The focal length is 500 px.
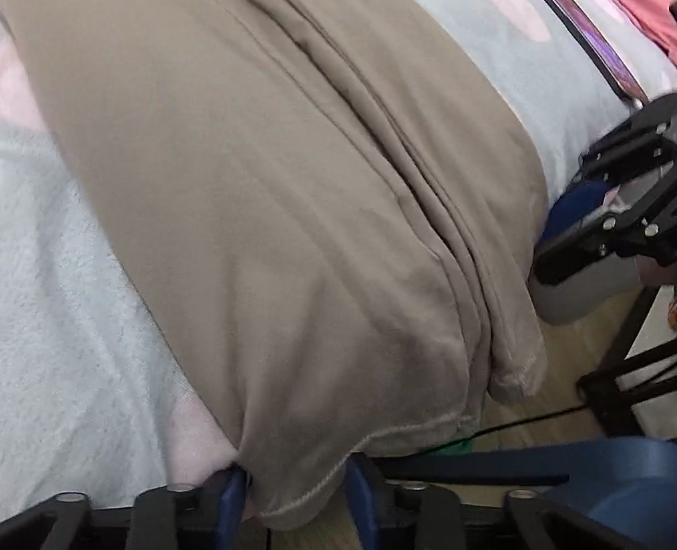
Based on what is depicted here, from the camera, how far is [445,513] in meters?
0.084

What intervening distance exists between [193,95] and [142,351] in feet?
0.273

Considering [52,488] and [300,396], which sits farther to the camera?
[300,396]

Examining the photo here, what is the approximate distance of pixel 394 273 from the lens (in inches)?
6.07

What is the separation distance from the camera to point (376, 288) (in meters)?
0.147

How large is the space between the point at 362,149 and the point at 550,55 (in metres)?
0.243

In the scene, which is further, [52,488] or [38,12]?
[38,12]

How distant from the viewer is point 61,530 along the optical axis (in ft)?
0.224

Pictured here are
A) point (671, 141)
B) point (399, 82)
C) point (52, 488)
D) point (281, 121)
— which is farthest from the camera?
point (671, 141)

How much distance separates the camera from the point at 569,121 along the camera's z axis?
0.286 meters

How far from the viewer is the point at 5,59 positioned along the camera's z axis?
0.133 meters

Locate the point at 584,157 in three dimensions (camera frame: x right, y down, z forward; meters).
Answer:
(0.154, -0.077, 0.282)

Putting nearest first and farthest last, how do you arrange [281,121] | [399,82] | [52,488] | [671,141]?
[52,488]
[281,121]
[399,82]
[671,141]

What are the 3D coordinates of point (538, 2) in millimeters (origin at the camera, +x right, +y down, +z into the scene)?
(184, -254, 382)

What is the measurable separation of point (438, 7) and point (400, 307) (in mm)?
222

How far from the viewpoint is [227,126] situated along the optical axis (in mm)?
149

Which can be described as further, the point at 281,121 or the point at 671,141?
the point at 671,141

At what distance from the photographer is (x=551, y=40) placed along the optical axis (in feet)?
1.123

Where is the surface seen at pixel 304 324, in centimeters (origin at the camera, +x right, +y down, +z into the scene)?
(-0.9, 1.3, 13.4)

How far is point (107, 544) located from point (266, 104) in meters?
0.139

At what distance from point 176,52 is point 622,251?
0.218 m

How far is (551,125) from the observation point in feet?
0.882

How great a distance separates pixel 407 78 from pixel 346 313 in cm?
11.7
